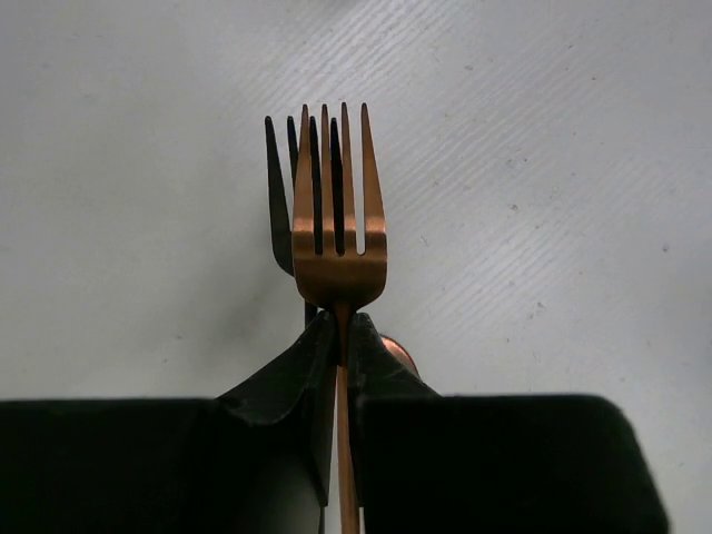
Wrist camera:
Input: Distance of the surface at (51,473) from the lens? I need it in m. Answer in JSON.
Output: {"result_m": 0.030}
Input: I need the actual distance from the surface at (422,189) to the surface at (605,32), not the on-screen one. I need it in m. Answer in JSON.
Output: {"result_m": 0.101}
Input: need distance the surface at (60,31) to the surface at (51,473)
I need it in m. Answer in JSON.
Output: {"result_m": 0.192}
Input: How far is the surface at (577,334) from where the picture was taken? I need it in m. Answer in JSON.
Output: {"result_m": 0.217}
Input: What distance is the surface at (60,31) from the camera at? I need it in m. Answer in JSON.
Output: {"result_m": 0.163}
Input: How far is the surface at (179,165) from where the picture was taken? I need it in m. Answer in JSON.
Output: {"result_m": 0.179}
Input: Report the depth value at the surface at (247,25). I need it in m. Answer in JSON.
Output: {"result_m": 0.168}
